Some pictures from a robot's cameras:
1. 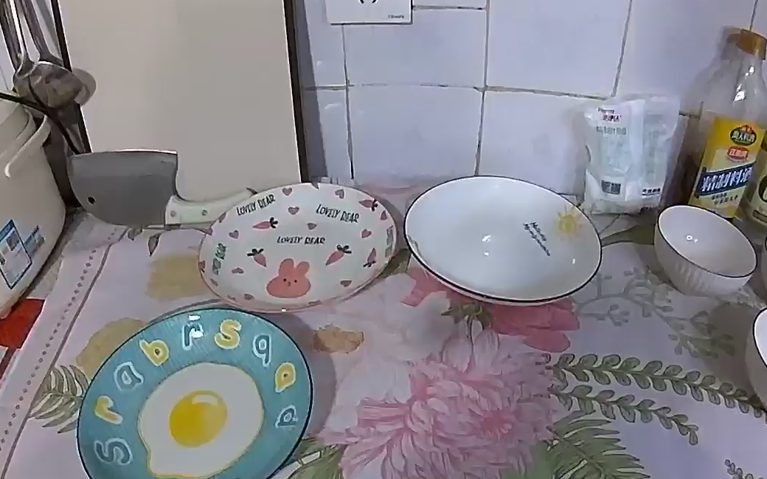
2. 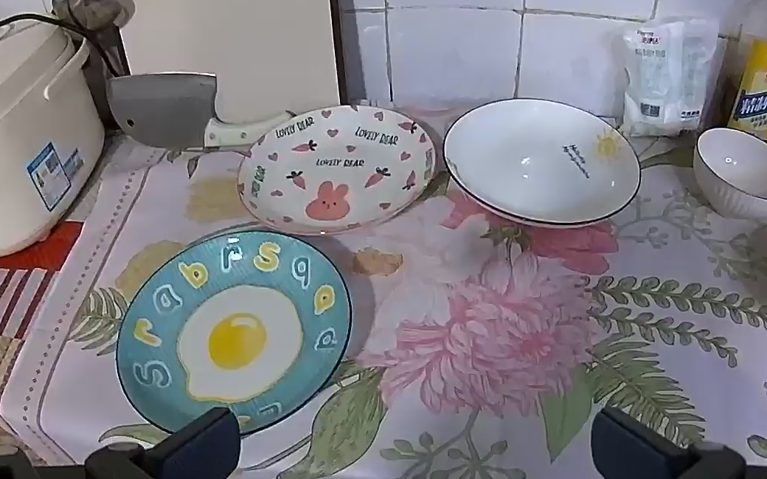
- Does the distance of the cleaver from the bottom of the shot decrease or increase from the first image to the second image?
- increase
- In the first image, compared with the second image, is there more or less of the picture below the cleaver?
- less
